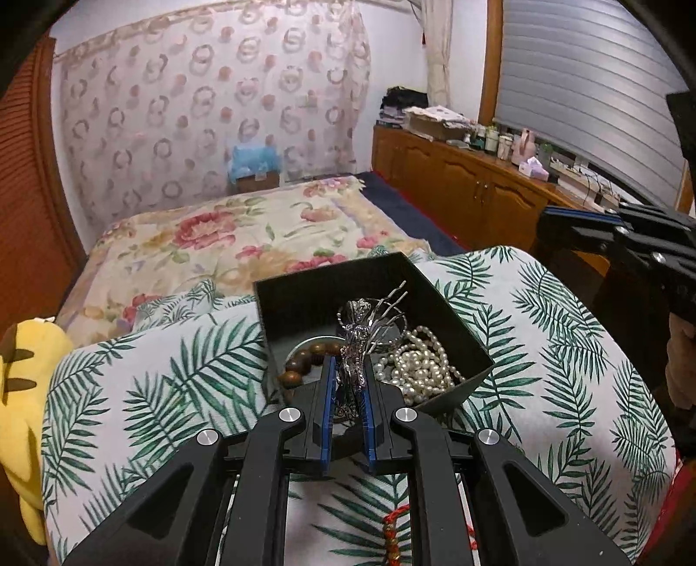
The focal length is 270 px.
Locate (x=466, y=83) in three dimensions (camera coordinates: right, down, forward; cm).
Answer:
(87.1, -155.9, 134.8)

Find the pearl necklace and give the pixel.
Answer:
[418,364]

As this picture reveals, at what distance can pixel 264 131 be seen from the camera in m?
1.58

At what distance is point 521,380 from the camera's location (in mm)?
196

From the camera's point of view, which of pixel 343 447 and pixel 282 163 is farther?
pixel 282 163

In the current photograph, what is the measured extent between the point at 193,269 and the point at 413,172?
5.061 feet

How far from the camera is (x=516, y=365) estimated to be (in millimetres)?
208

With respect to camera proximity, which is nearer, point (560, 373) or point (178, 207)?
point (560, 373)

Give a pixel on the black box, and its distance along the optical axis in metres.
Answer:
[305, 292], 0.207 metres

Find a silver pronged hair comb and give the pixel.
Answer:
(359,344)

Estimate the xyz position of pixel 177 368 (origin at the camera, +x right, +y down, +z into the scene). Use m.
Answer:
(-0.145, 0.061, 0.189)

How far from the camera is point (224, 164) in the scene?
5.246 feet

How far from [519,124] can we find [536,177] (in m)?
0.59

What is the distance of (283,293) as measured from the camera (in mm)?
199

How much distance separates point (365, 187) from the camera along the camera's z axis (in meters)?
1.25

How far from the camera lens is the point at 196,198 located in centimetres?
163.5

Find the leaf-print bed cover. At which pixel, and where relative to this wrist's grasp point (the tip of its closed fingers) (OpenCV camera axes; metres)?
[174, 375], offset (-0.145, 0.032, 0.054)

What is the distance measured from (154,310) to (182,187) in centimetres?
143.5

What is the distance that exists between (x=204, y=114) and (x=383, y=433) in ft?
6.57

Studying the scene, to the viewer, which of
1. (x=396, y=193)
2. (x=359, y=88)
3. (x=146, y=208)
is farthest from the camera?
(x=359, y=88)

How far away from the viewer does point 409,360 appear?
0.630 feet
